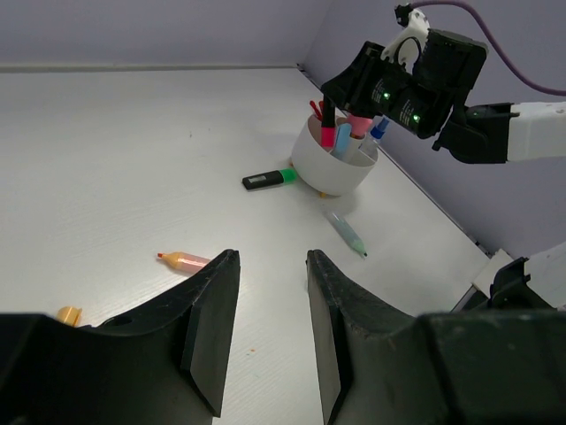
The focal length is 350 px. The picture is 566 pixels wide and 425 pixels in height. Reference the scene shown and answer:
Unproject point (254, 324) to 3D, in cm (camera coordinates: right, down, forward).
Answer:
(-3.9, 13.5, 43.7)

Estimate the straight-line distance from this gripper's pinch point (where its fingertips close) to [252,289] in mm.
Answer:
330

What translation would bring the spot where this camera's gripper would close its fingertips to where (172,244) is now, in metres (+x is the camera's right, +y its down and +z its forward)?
(-0.145, 0.020, 0.311)

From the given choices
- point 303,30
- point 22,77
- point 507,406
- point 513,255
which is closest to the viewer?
point 507,406

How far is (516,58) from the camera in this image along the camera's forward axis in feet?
2.175

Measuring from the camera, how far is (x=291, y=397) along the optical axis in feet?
1.302

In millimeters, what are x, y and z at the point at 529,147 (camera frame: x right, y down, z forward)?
(280, -80, 392)

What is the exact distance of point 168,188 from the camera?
519mm

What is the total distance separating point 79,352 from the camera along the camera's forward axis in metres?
0.042

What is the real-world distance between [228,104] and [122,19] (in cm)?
23.8

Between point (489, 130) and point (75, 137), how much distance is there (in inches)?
22.06

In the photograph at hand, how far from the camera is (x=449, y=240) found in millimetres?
736

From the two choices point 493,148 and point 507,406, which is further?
point 493,148

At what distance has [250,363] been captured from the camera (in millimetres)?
404

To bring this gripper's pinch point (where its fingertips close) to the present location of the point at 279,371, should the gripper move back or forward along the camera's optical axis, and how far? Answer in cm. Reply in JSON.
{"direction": "forward", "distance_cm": 26.1}

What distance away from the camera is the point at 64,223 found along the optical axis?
0.418 metres

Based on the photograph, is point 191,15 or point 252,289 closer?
point 252,289

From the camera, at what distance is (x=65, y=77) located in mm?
576

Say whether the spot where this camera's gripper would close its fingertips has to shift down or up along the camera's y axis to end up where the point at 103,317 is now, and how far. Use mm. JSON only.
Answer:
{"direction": "down", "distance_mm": 92}

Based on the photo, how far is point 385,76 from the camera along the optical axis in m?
0.475

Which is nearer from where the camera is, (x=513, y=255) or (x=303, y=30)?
(x=513, y=255)

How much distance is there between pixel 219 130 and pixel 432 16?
529mm

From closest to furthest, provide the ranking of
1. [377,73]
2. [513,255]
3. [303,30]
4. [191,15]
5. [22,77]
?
[377,73] → [22,77] → [191,15] → [513,255] → [303,30]

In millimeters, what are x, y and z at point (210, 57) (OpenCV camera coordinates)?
(-175, -376, 807)

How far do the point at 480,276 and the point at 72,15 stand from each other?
0.882 metres

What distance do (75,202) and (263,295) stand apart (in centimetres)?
27.2

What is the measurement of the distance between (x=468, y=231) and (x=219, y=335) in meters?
0.854
